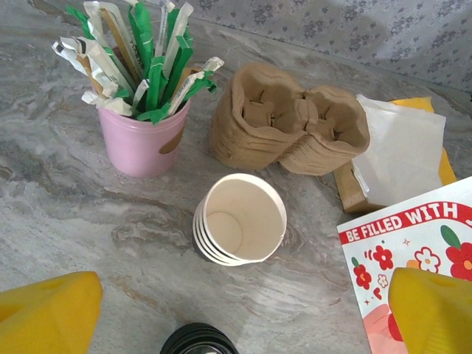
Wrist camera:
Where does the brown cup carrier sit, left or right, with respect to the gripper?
Right
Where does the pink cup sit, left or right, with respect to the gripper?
Left
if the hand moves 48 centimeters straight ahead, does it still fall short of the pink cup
No
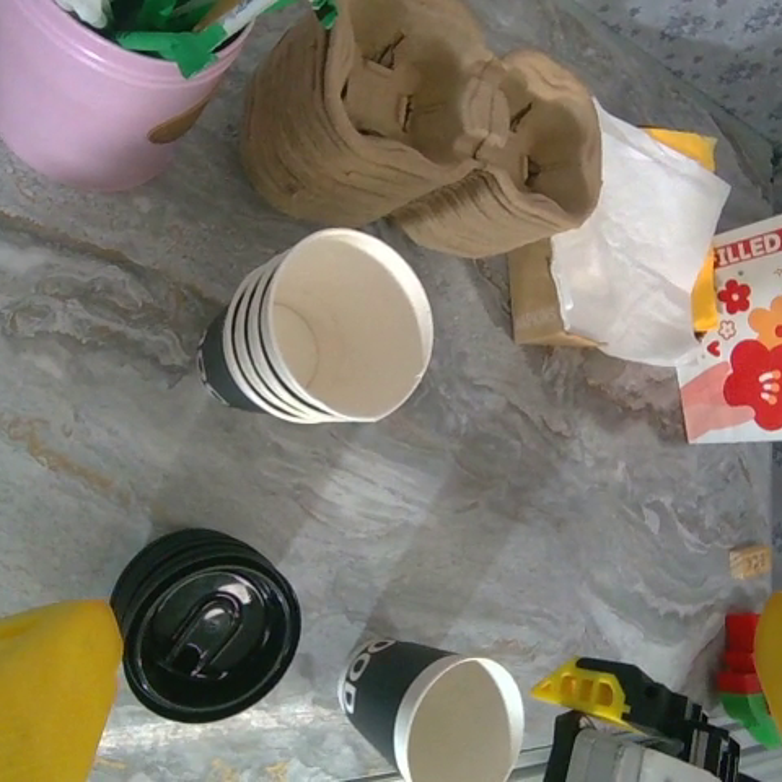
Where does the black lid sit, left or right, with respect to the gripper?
Left
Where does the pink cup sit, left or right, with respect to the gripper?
Left
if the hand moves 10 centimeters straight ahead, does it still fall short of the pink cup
Yes
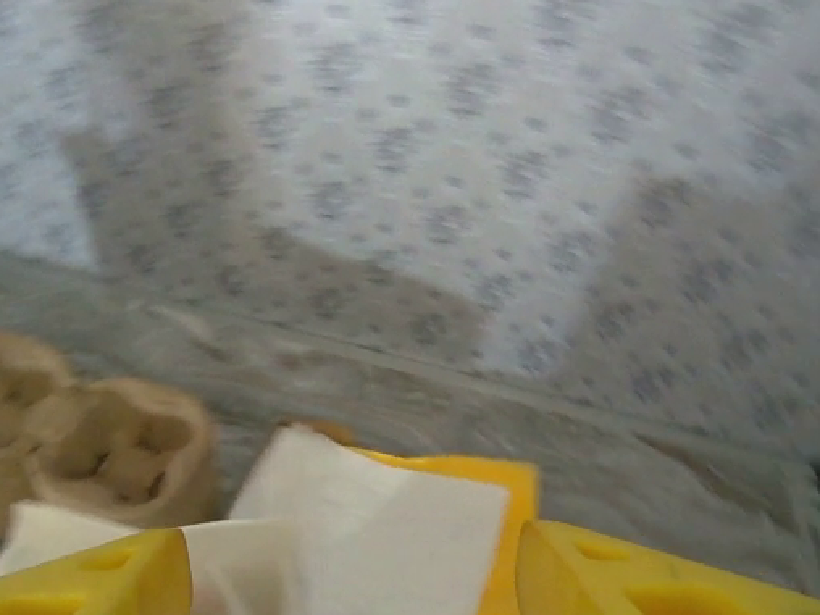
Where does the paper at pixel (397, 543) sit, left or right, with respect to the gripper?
Right
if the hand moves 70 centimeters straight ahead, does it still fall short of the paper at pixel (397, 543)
No
